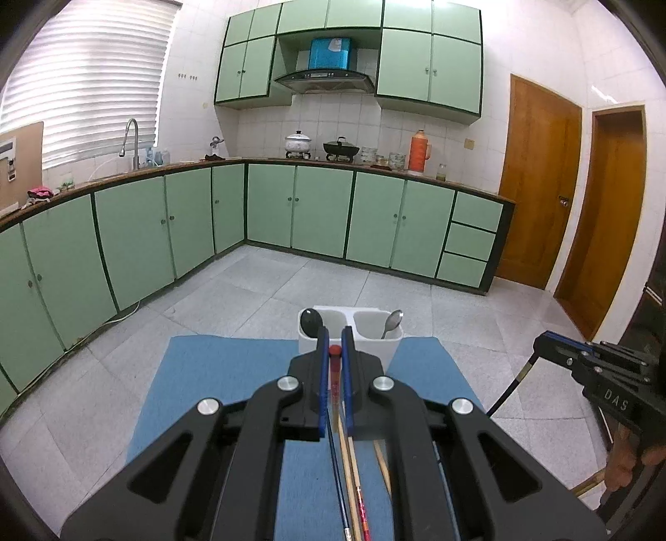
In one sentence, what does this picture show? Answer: A gripper reaches over a blue mat on a tiled kitchen floor, with a white container holding spoons on the mat and green cabinets lining the walls behind.
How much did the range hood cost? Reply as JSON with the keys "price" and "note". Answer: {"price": null, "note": "The photo can't tell what the range hood cost."}
Looking at this photo, what's the depth of the blue mat at (217, 375)? Answer: Roughly 0.38 m.
Report the point-to-point distance between point (189, 373) and the blue mat at (217, 375). Answer: Roughly 0.05 m.
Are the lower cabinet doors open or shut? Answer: The lower cabinet doors are shut.
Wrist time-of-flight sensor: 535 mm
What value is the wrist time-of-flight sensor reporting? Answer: 535 mm
How far away does point (152, 352) sit from the point where this was shot? Answer: Roughly 0.94 m.
